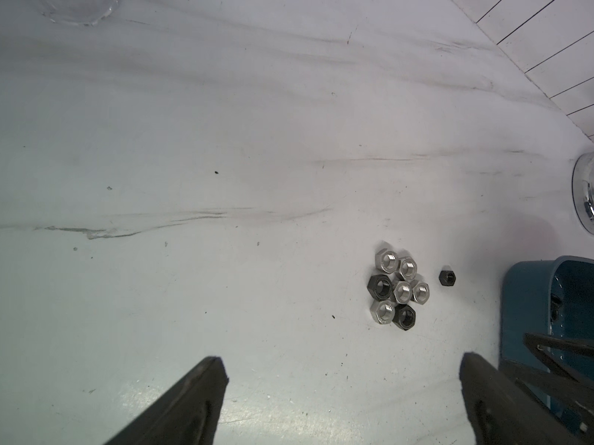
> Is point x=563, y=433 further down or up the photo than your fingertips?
down
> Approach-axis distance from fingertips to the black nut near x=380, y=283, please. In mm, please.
about 157 mm
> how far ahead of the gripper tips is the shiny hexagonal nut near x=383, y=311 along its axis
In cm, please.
about 14 cm
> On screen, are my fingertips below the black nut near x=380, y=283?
yes
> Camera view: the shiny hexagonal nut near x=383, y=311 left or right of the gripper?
right
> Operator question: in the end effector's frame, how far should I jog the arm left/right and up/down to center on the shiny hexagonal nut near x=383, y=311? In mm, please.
57 mm right, 119 mm down
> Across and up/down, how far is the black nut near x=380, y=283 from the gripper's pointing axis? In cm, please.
5 cm right, 9 cm down
